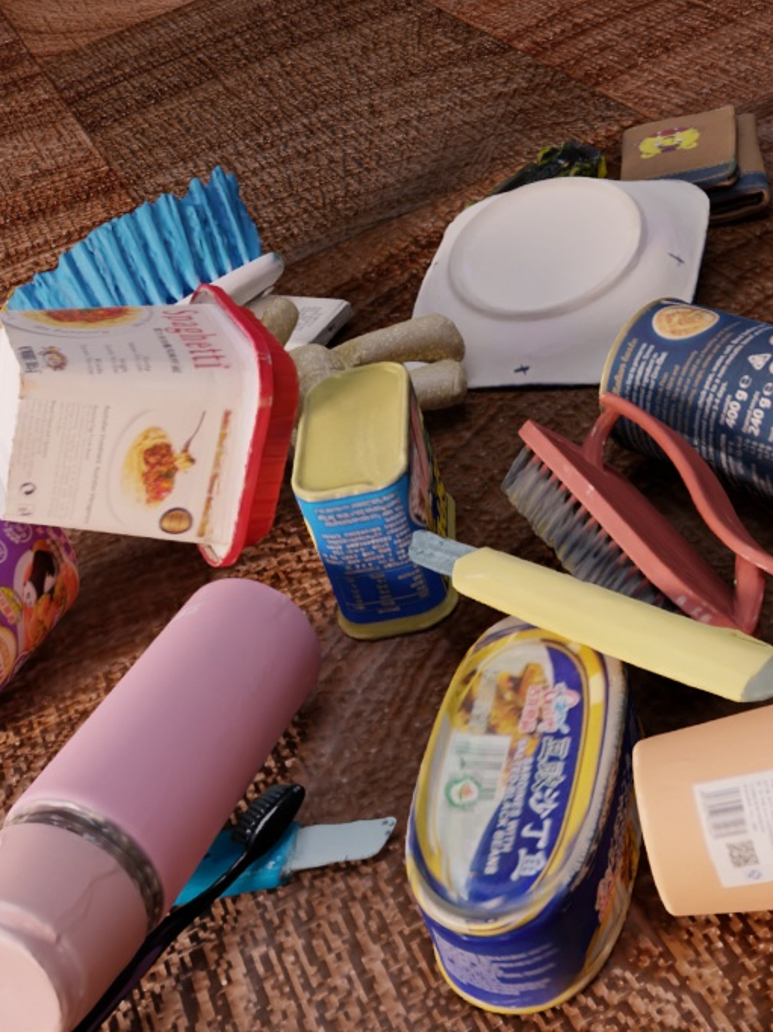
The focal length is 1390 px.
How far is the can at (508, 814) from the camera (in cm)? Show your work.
Edges: (578, 643), (485, 1010)
Physical size ≈ 13.6 cm
Apparent size = √((578 - 485)² + (1010 - 643)²) = 379 px
Depth = focal length × physical size / apparent size = 1390 × 13.6 / 379 = 49.9 cm
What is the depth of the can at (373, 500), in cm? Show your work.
Edges: (332, 376), (417, 631)
Physical size ≈ 12.3 cm
Apparent size = √((417 - 332)² + (631 - 376)²) = 269 px
Depth = focal length × physical size / apparent size = 1390 × 12.3 / 269 = 63.6 cm
